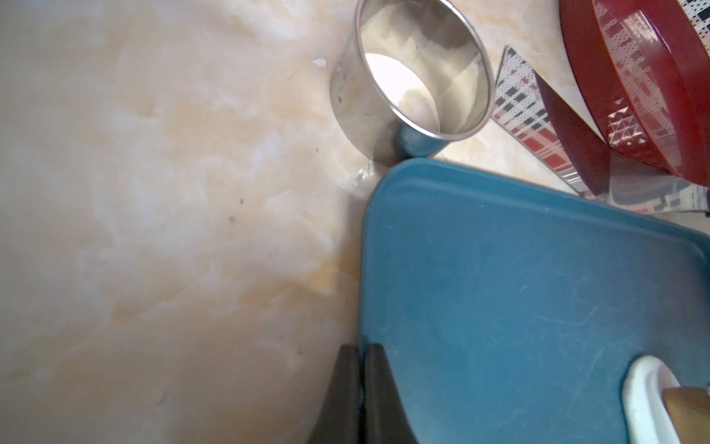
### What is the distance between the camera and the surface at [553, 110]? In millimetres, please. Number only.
202

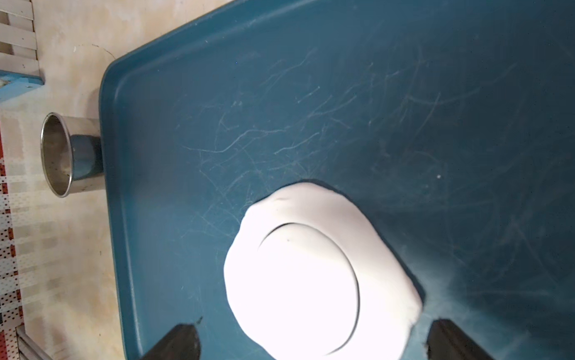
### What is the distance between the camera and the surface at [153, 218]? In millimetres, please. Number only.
234

